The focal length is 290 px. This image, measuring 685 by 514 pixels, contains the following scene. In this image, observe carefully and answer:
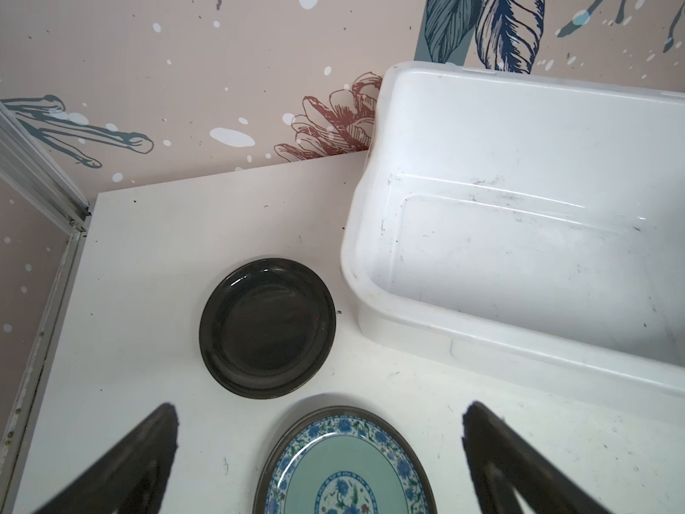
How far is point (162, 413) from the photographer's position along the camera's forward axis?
84 millimetres

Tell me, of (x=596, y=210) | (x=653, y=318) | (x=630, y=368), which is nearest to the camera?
(x=630, y=368)

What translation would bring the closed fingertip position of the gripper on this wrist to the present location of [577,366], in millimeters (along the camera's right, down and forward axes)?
(150, 13, 94)

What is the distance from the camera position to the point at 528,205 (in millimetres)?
442

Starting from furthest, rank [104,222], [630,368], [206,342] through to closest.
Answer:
[104,222]
[206,342]
[630,368]

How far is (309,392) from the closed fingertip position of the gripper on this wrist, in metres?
0.22

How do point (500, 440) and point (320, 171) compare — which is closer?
point (500, 440)

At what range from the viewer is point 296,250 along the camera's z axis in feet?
1.27

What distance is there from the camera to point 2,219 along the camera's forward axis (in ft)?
1.06

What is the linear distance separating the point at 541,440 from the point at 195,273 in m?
0.41

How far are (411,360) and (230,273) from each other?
23.9 cm

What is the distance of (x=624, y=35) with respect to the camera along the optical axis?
485mm

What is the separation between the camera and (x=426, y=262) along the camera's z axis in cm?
38.0

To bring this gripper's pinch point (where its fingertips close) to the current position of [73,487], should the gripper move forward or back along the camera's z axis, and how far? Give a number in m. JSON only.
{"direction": "back", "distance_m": 0.035}

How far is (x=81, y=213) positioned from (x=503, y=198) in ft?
2.14

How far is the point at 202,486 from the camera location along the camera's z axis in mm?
254

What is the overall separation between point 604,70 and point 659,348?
442mm

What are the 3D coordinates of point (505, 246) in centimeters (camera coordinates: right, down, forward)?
(21.4, -1.4, 40.2)

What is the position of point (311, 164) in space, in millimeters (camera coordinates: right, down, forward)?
(-52, -144, 471)

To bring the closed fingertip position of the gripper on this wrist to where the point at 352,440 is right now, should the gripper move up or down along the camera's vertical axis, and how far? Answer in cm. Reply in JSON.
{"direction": "down", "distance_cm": 11.2}

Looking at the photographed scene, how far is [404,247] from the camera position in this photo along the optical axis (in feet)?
1.28

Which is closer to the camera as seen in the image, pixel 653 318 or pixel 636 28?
pixel 653 318

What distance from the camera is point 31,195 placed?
1.191ft

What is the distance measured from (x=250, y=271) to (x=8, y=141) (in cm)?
33.3

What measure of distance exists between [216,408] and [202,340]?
0.215 feet

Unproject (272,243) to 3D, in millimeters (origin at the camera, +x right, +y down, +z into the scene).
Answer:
(-97, -18, 389)

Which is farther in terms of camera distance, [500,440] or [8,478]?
[8,478]
